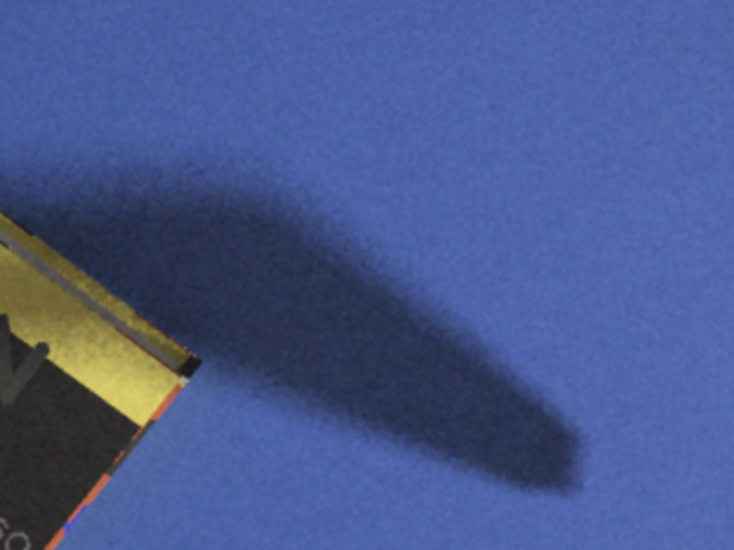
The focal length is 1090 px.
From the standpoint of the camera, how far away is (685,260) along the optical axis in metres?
0.150

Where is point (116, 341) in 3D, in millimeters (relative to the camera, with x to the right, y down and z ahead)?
(-34, 9, 151)

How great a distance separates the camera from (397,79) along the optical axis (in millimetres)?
148

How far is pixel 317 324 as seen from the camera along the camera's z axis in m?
0.158

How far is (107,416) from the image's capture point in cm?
15.4

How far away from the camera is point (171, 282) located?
158 millimetres

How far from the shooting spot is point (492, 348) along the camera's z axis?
0.512ft

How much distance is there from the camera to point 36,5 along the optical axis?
0.151 meters

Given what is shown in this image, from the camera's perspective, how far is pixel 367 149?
0.151 meters

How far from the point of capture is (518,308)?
15.4 centimetres
